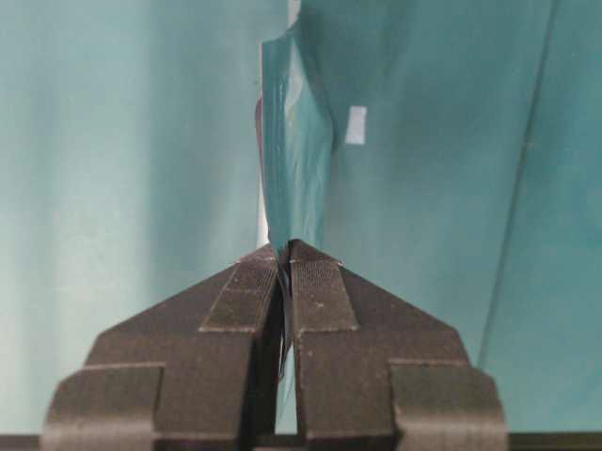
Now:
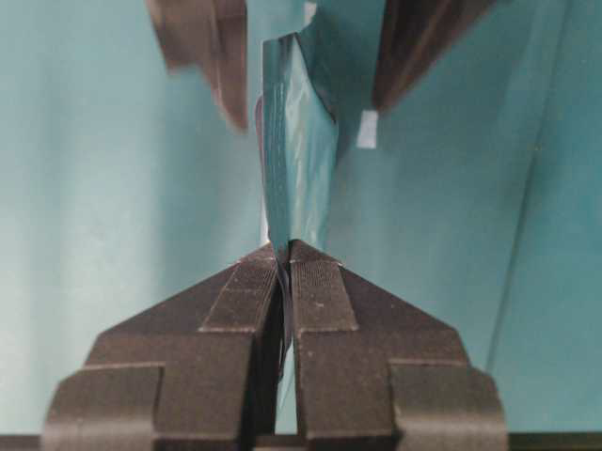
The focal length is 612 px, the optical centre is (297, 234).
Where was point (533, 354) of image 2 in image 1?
[527, 348]
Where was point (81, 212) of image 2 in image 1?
[70, 212]
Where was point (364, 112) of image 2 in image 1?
[352, 108]
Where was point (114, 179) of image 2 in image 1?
[102, 178]
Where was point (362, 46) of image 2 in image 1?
[349, 41]
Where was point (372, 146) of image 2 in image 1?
[362, 141]
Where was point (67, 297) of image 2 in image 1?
[58, 296]
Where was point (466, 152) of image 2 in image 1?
[455, 147]
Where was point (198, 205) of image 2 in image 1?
[188, 203]
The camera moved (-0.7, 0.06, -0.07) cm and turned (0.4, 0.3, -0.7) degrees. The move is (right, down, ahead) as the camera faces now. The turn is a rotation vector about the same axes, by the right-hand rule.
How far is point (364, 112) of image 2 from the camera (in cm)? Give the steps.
In image 1: (352, 108)
Lens distortion: small
With the camera's turn undone = (352, 108) rotated by (-0.4, -0.3, 0.7) degrees = (350, 113)
Parallax in x = 350 - 364 = -14 px
Pixels from centre = 350 - 297 = 53 px
Depth = (focal length * move right - pixels from centre * move ahead) / parallax = (612 * (-0.7) - 53 * (-0.07)) / (-14) = (-428.4 - (-3.71)) / (-14) = -424.69 / (-14) = 30.3 cm
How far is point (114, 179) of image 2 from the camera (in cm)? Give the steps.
In image 1: (102, 178)
Lens distortion: small
With the camera's turn undone = (102, 178) rotated by (-0.4, -0.3, 0.7) degrees = (99, 180)
Parallax in x = 99 - 114 = -15 px
Pixels from centre = 99 - 297 = -198 px
Depth = (focal length * move right - pixels from centre * move ahead) / parallax = (612 * (-0.7) - (-198) * (-0.07)) / (-15) = (-428.4 - 13.86) / (-15) = -442.26 / (-15) = 29.5 cm
